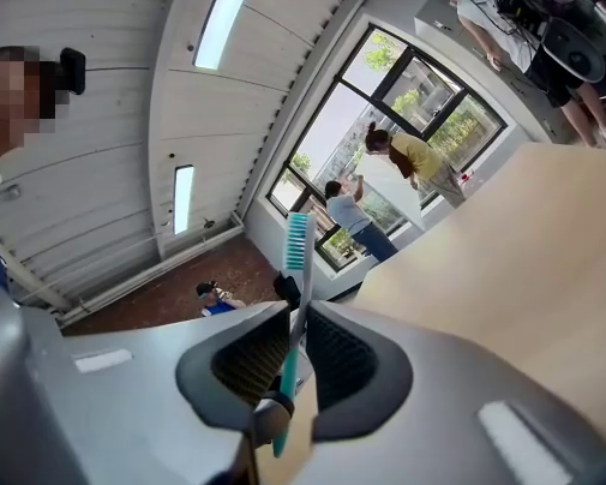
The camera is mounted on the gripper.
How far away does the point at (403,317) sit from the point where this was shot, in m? The depth is 0.456m.
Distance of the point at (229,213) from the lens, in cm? Somewhere near 362.2cm.
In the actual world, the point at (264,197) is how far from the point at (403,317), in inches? That's roughly 131.5in.
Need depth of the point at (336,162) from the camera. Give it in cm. 250.7cm or so.
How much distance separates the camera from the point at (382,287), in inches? Maybe 28.5in.
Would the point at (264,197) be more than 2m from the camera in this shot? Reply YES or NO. YES.
